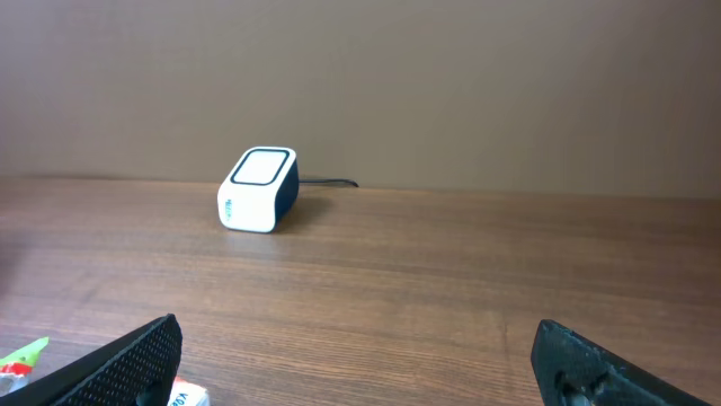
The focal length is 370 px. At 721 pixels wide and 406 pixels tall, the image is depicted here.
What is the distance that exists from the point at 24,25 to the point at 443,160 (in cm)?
74.4

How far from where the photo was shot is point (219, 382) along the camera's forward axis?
296mm

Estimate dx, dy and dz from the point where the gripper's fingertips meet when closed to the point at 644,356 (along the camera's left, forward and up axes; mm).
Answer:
(-239, 206, -94)

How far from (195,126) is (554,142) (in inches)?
23.54

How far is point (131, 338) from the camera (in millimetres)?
77

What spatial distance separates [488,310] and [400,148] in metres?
0.316

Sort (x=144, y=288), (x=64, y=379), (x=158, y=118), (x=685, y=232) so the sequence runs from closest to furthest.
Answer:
(x=64, y=379) → (x=144, y=288) → (x=685, y=232) → (x=158, y=118)

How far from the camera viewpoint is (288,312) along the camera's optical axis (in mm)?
366

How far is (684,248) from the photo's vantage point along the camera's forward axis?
43.5cm

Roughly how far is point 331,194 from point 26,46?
0.595 meters

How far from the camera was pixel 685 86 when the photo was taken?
1.603 feet

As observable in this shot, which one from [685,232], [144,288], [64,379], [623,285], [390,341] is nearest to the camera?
[64,379]

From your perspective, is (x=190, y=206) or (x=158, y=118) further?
(x=158, y=118)

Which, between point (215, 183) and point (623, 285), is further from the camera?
point (215, 183)

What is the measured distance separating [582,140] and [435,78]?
24.0cm

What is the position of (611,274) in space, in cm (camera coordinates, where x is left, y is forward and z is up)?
(-27.8, 39.7, -8.0)

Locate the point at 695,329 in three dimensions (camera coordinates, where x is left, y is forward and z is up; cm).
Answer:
(-30.2, 32.4, -11.5)

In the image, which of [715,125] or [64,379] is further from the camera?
[715,125]

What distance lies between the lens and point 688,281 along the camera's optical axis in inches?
15.05

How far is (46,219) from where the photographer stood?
585mm

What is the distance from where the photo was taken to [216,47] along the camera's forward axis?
57.7 centimetres

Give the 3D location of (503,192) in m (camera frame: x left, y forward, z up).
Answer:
(-0.239, 0.599, 0.015)

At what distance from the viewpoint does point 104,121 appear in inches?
26.71

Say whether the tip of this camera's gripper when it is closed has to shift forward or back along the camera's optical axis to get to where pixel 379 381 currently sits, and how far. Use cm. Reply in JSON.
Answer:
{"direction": "forward", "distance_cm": 19.6}

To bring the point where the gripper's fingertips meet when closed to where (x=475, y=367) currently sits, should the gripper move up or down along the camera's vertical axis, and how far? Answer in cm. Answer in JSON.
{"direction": "down", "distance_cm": 10.1}

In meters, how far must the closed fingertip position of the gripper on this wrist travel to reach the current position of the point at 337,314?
0.280

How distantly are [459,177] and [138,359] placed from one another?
1.885ft
